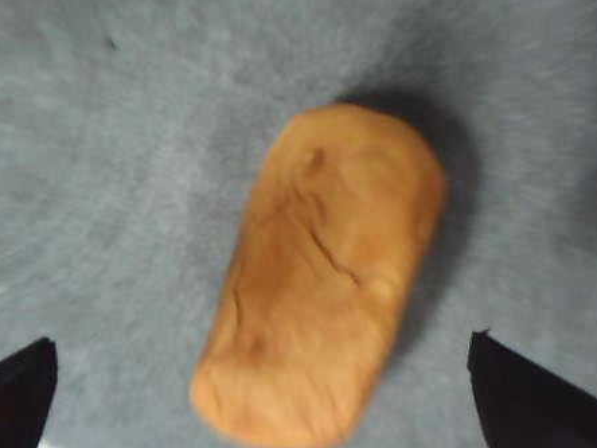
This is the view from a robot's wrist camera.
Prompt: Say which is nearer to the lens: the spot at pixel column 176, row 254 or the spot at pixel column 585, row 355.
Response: The spot at pixel column 585, row 355.

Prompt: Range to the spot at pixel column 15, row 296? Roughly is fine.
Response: 9 inches.

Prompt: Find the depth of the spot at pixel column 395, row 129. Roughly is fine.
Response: 6 inches.

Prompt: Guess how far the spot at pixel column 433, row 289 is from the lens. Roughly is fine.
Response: 7 inches.

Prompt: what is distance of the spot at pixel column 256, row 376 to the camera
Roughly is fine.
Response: 6 inches.

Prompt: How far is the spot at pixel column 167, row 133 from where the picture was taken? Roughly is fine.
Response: 8 inches.

